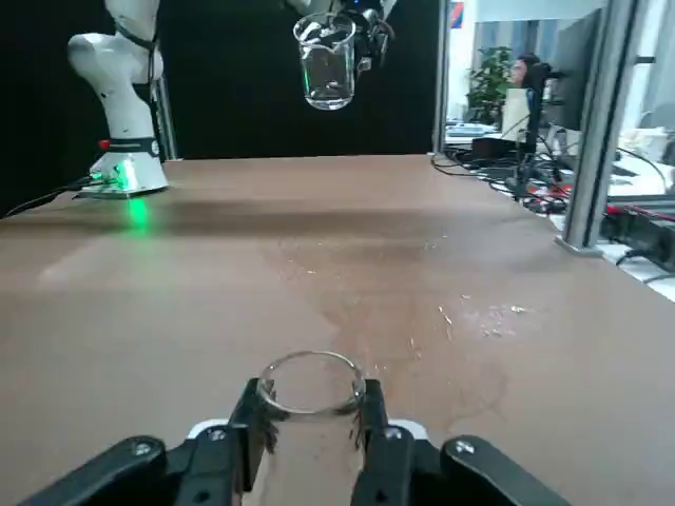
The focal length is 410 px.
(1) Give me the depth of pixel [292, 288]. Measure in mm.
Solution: The depth is 546mm.
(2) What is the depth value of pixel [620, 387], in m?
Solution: Maybe 0.346m.
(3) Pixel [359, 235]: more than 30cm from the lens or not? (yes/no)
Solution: Yes
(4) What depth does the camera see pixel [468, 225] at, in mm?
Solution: The depth is 798mm.
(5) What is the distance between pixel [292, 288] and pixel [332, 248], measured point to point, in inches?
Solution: It's about 6.4in.
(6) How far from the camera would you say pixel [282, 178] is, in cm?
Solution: 130.4cm.
